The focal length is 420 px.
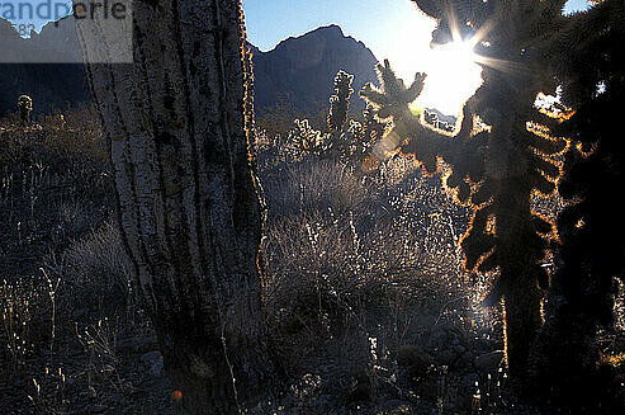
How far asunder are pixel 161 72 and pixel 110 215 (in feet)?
18.1

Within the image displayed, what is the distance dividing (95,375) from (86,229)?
445 centimetres

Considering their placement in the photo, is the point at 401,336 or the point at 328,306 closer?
the point at 401,336

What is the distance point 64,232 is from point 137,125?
217 inches

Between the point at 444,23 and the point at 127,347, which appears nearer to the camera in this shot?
the point at 444,23

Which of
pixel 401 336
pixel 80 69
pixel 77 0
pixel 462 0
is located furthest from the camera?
pixel 80 69

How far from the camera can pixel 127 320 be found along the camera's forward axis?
11.9 ft

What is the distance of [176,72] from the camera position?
1887 mm

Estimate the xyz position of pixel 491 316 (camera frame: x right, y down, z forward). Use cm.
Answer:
(142, 87, 325)

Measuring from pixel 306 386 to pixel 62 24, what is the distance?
57166 millimetres

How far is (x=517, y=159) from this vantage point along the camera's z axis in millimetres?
2115

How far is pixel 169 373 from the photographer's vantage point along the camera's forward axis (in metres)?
2.33

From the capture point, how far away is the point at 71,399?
2571mm

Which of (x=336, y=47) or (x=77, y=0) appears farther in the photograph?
(x=336, y=47)

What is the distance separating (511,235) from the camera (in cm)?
222

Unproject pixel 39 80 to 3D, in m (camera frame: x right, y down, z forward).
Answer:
(-28.63, -13.27, 45.10)

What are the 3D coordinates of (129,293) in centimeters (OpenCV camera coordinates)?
(-165, 79, 380)

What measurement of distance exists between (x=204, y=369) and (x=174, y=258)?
652 mm

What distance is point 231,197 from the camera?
6.97ft

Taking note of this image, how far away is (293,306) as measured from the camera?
3.48 meters

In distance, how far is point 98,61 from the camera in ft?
6.23

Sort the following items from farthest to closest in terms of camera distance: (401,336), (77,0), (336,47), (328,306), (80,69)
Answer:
(336,47) → (80,69) → (328,306) → (401,336) → (77,0)

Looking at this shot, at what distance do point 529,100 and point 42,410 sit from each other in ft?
10.4
